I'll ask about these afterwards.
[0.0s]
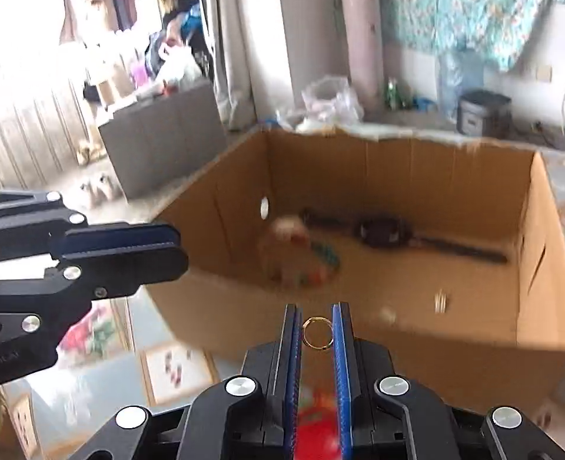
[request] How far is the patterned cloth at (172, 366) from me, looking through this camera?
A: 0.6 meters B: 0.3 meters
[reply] B
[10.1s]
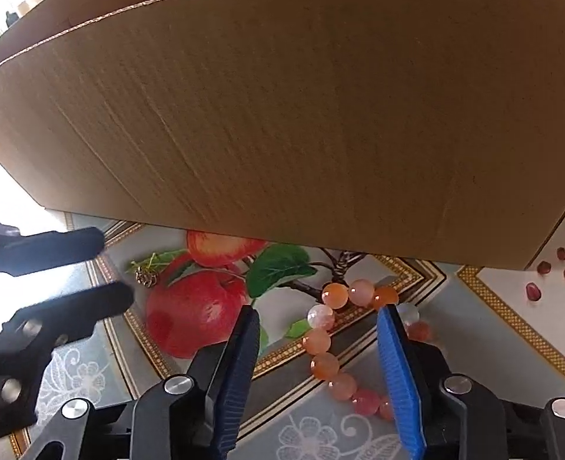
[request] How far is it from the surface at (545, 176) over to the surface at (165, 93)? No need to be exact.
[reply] 0.1 meters
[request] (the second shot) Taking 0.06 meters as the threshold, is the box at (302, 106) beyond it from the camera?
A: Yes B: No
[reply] A
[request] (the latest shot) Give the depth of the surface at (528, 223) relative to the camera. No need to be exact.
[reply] 0.1 meters
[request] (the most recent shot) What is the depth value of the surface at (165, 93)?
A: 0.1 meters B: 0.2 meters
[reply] A
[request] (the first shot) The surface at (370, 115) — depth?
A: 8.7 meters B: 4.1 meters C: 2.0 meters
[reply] C
